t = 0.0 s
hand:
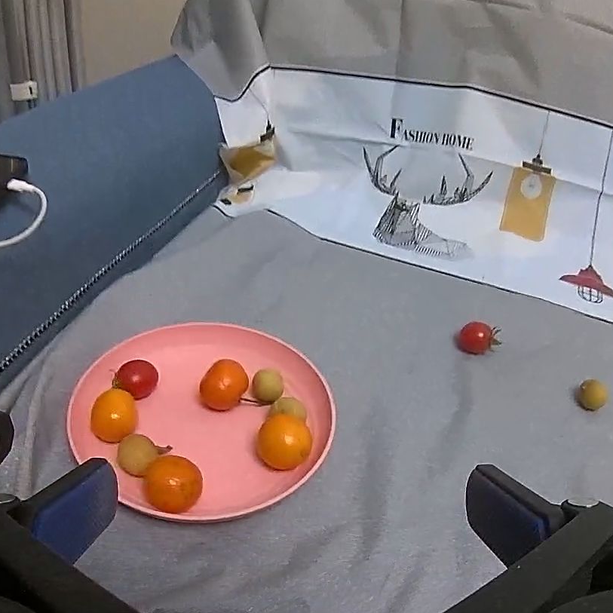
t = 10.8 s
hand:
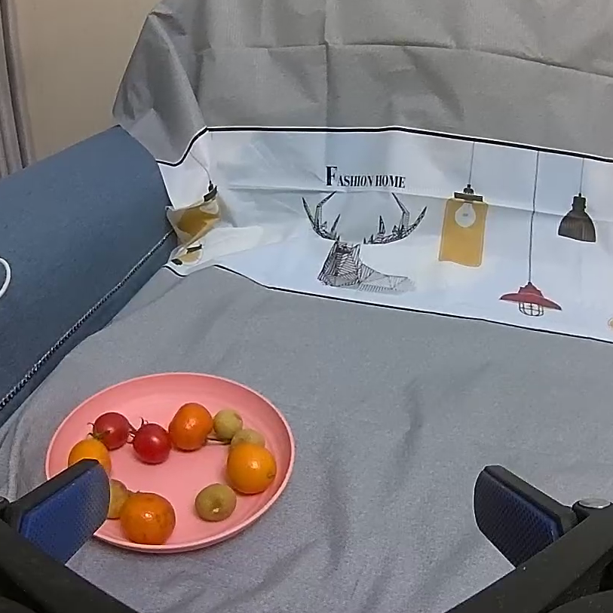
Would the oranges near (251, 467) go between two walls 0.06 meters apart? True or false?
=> True
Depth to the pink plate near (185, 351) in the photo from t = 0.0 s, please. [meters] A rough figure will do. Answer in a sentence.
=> It's roughly 0.48 meters from the lens.
